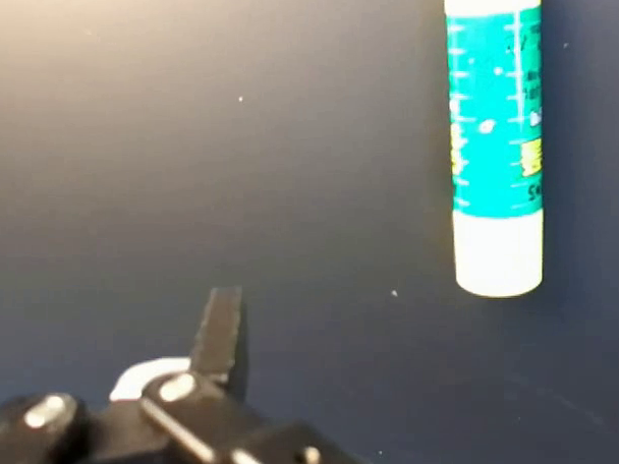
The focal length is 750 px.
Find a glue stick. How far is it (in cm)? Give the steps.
Pixel: (497, 119)
Edges: (450, 126), (541, 125)
Apparent size = √((541 − 450)² + (126 − 125)²) = 91 px
Actual size ≈ 2.9 cm
Distance from the camera = focal length × actual size / apparent size = 750 × 2.9 / 91 = 23.9 cm
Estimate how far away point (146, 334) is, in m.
0.328
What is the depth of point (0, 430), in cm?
10.3
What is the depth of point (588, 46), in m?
0.271
